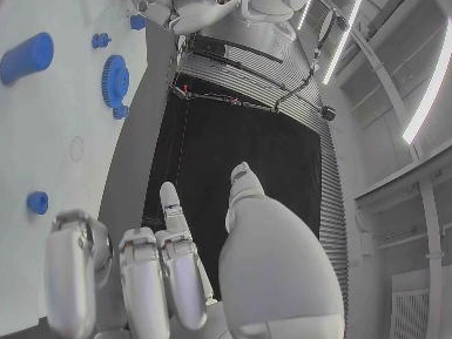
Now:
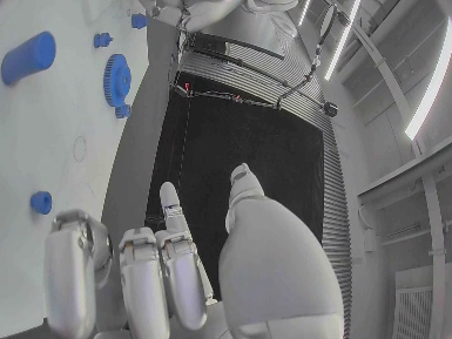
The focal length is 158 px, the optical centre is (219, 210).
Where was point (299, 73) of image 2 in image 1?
[298, 76]
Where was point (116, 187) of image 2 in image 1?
[113, 187]
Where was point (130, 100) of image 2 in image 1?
[128, 101]
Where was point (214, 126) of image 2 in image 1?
[212, 128]
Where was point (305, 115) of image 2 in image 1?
[303, 119]
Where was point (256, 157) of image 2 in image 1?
[254, 160]
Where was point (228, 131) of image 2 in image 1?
[226, 134]
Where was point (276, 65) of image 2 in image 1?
[275, 68]
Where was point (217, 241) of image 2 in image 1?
[214, 242]
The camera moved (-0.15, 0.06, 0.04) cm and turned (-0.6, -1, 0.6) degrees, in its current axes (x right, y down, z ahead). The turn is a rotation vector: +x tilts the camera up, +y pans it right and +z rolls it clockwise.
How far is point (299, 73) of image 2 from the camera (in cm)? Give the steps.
Same point in image 1: (298, 76)
Lens distortion: too large to triangulate
Estimated depth: about 179.2 cm
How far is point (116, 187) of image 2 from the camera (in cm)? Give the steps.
Same point in image 1: (113, 187)
Lens distortion: too large to triangulate
Estimated depth: about 25.5 cm
